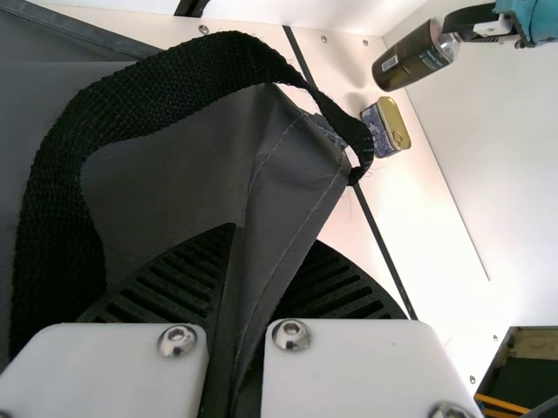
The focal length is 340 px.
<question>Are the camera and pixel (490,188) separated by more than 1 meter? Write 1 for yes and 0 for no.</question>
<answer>0</answer>
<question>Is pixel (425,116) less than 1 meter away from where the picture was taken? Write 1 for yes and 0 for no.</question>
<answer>1</answer>
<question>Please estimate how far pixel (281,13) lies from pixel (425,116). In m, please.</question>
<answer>Approx. 0.393 meters</answer>
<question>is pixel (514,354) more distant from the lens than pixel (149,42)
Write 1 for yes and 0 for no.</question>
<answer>1</answer>
